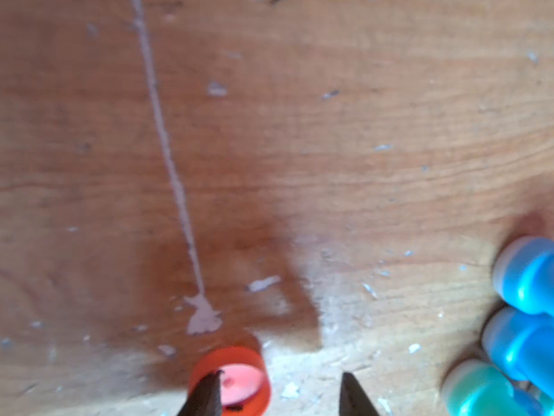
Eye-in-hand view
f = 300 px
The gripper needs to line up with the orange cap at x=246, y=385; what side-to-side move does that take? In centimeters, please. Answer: 1.0 to the left
